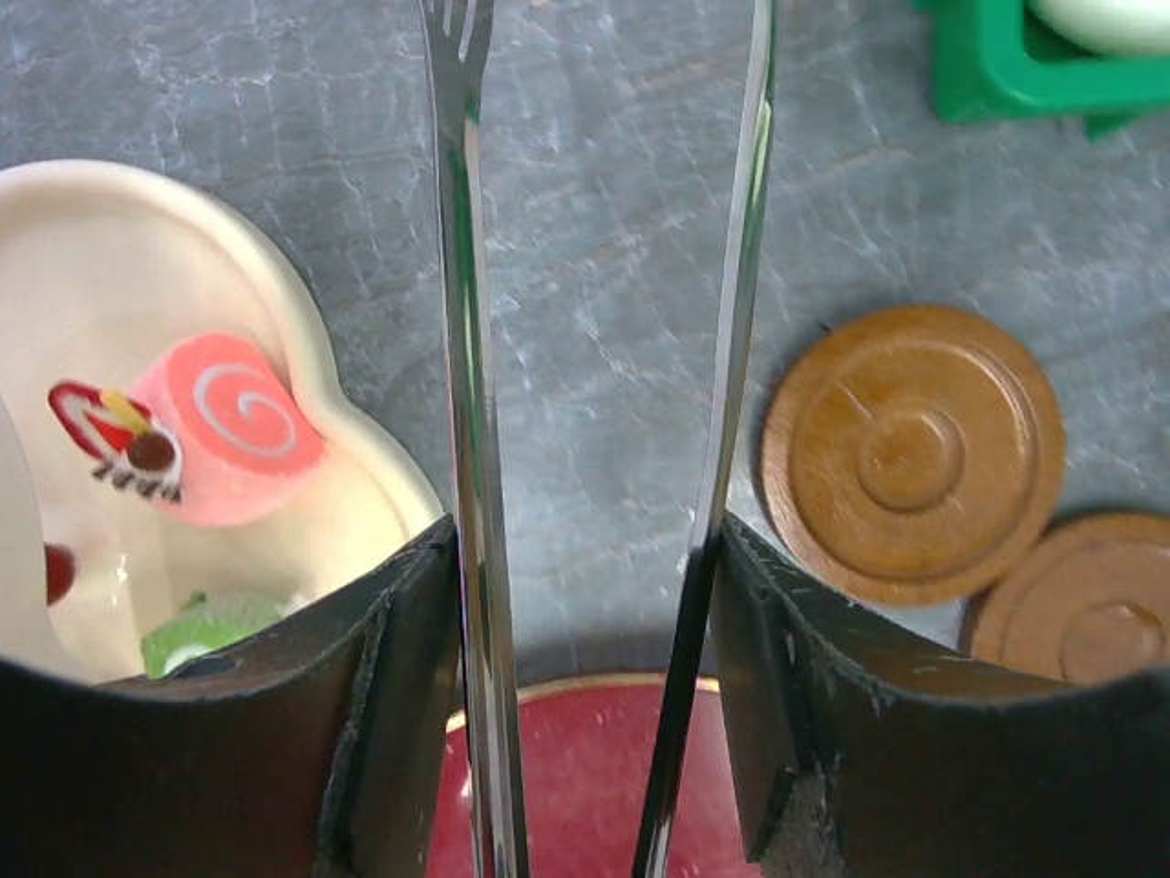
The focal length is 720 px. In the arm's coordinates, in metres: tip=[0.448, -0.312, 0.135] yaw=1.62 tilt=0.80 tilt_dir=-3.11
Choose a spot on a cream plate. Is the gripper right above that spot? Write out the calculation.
Cream plate: at (373, 447)
Spot straight below the gripper: (585, 472)
Error right in the image ≈ -0.075 m
Error up in the image ≈ 0.011 m
Image right, in the arm's axes = (cos(yaw), sin(yaw)) = (cos(1.62), sin(1.62)) = (-0.049, 0.999)
Image up, in the arm's axes = (-sin(yaw), cos(yaw)) = (-0.999, -0.049)
Move = error right · image right + error up · image up = -0.075 · (-0.049, 0.999) + 0.011 · (-0.999, -0.049) = (-0.007, -0.075) m
Goal = tip + move = (0.448, -0.312) + (-0.007, -0.075) = (0.441, -0.387) m
Distance to move = √((-0.007)² + (-0.075)²) = 0.075 m
Lined up (within 0.02 m)? 0.075 ≥ 0.02, so no
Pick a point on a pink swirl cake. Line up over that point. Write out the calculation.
Pink swirl cake: at (229, 423)
Spot straight below the gripper: (585, 472)
Error right in the image ≈ -0.111 m
Error up in the image ≈ 0.020 m
Image right, in the arm's axes = (cos(yaw), sin(yaw)) = (cos(1.62), sin(1.62)) = (-0.049, 0.999)
Image up, in the arm's axes = (-sin(yaw), cos(yaw)) = (-0.999, -0.049)
Move = error right · image right + error up · image up = -0.111 · (-0.049, 0.999) + 0.020 · (-0.999, -0.049) = (-0.015, -0.112) m
Goal = tip + move = (0.448, -0.312) + (-0.015, -0.112) = (0.433, -0.424) m
Distance to move = √((-0.015)² + (-0.112)²) = 0.113 m
Already lined up (within 0.02 m)? 0.113 ≥ 0.02, so no
